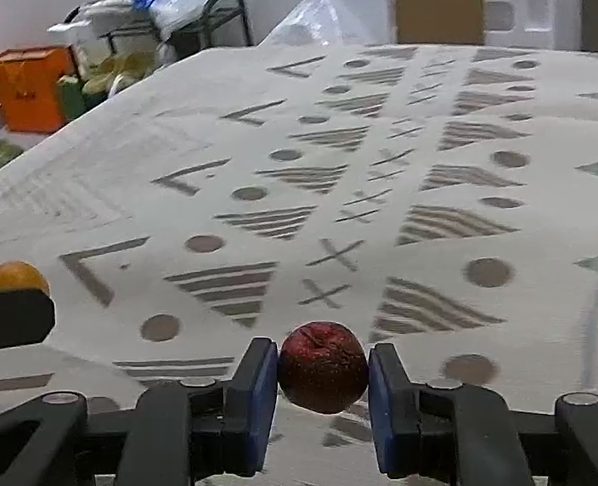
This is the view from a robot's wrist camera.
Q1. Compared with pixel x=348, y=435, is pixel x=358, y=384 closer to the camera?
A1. Yes.

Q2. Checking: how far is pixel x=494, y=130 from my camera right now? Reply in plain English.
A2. Depth: 33.4 cm.

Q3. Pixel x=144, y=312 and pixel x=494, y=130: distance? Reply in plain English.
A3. About 20.7 cm, straight-line.

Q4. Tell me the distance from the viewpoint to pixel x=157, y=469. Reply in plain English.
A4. Pixel x=157, y=469 sits about 7.2 cm away.

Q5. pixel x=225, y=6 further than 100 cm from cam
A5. Yes.

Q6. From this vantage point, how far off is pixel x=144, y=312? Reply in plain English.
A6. Estimated at 26.6 cm.

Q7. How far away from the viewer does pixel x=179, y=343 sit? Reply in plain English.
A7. Roughly 25.0 cm from the viewpoint.

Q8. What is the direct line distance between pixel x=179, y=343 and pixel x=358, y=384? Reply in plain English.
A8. Approximately 13.4 cm.

